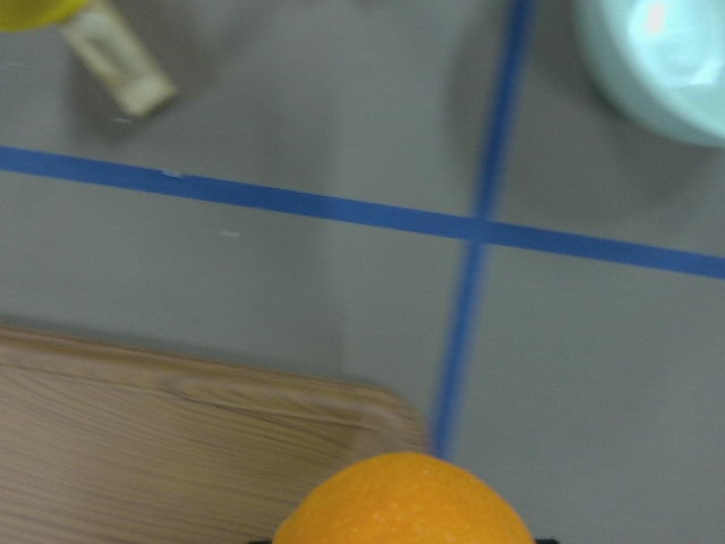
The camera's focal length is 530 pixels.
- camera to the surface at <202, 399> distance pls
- The surface at <202, 399> appears at a camera distance of 205 mm.
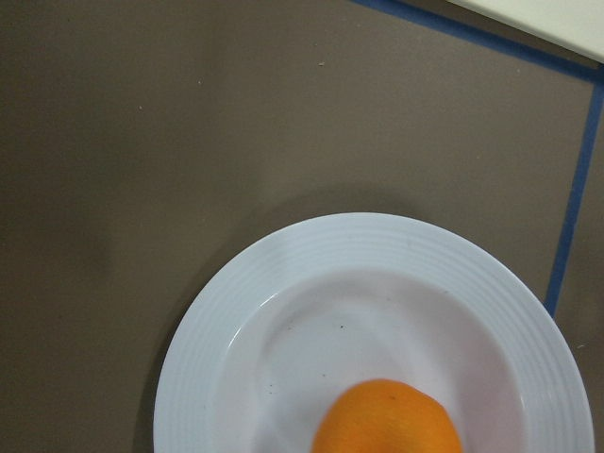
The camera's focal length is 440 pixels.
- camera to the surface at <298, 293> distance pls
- The surface at <298, 293> appears at a camera distance of 248 mm.
